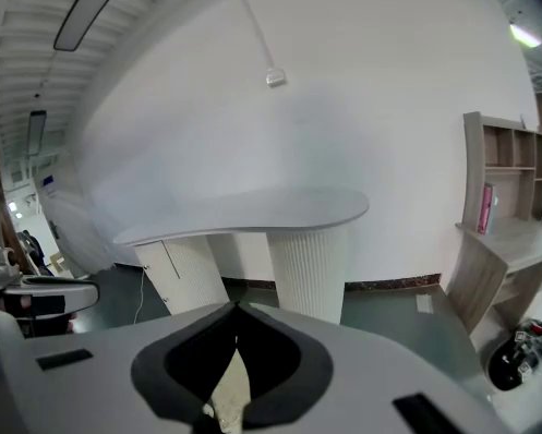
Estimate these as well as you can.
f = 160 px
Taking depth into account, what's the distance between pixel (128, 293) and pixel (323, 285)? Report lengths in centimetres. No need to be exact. 192cm.
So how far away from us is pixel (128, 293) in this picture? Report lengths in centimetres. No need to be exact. 125cm.
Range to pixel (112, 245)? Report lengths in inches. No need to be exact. 67in.
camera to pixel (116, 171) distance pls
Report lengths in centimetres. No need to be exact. 119cm.
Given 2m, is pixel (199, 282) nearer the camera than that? Yes.
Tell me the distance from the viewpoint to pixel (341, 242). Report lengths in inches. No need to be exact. 19in.
